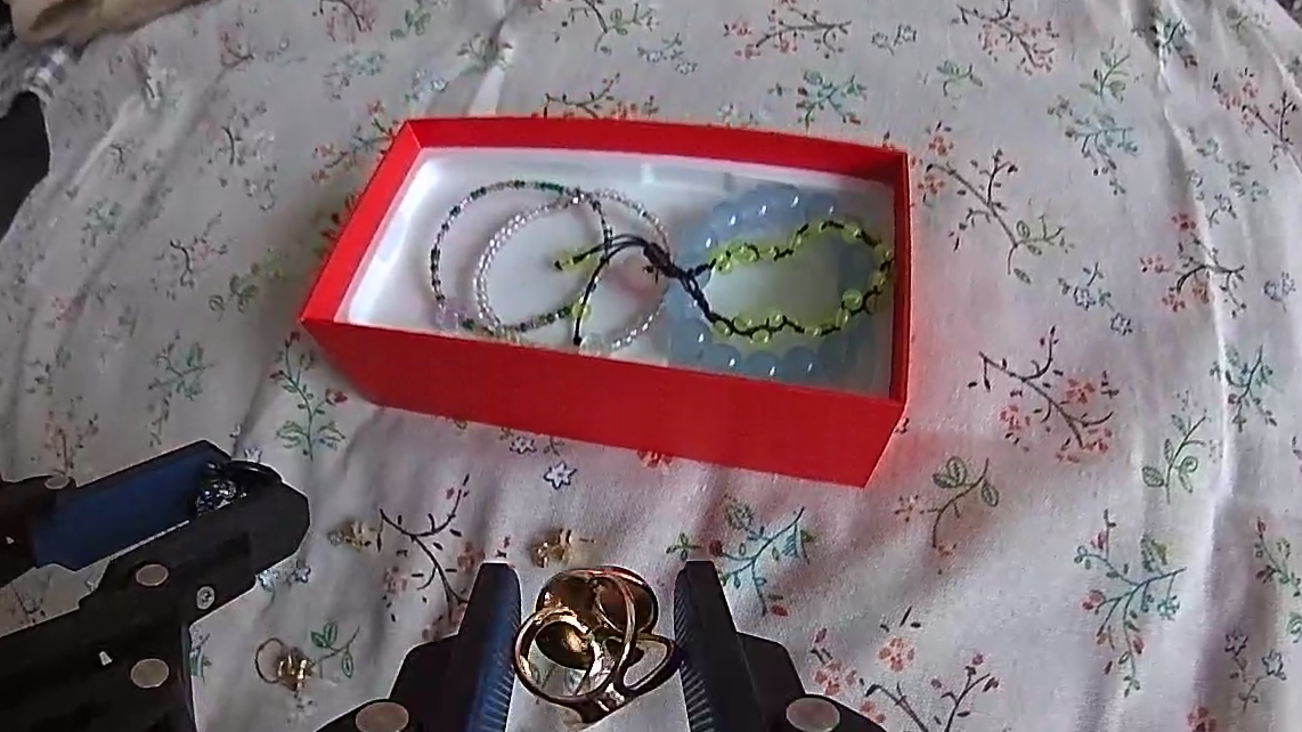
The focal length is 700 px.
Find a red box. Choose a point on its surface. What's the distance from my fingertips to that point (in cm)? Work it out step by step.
Where the fingertips would meet: at (609, 602), depth ≈ 12.9 cm
Red box: at (550, 391), depth ≈ 20.5 cm
Ahead = object depth − fingertip depth = 20.5 − 12.9 = 7.6 cm
Right of the fingertips ≈ -1.7 cm
Down from the fingertips ≈ -4.1 cm
Straight-line distance = √(ahead² + right² + down²) = √(7.6² + (-1.7)² + (-4.1)²) = 8.8 cm
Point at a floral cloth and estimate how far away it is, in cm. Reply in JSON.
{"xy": [1195, 520], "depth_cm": 17.2}
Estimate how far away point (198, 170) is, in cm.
34.4
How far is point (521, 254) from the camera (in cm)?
22.8
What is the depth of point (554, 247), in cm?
22.7
